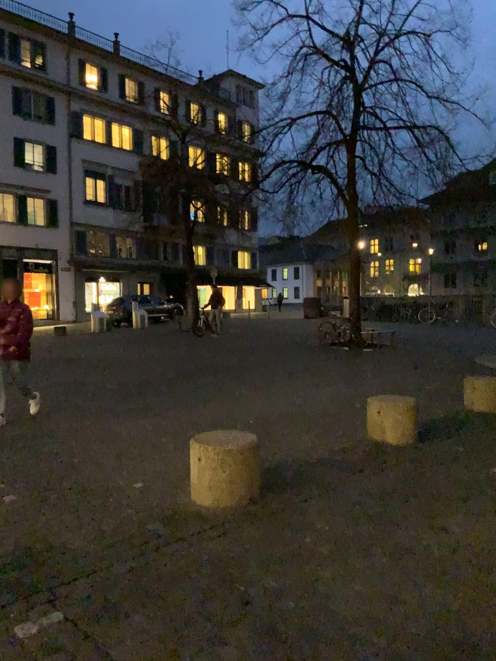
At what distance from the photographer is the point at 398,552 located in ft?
9.84

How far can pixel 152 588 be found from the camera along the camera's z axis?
8.51ft

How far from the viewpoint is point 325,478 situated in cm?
422

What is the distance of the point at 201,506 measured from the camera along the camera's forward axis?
3615 millimetres

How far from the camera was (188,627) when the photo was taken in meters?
2.29

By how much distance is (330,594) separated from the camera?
2570 millimetres

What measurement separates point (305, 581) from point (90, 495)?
1753 mm

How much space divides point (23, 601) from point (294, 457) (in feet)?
8.90

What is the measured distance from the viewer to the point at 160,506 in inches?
142

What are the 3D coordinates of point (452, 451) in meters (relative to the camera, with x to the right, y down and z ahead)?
(1.84, 1.15, 4.91)

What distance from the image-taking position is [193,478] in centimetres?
371

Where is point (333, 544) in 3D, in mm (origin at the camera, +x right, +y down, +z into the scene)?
(486, 1247, 3086)

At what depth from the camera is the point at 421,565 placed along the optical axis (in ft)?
9.38

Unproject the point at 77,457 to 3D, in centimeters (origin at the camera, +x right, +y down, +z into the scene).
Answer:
(-144, 114, 465)

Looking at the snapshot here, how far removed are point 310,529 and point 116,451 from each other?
7.09ft
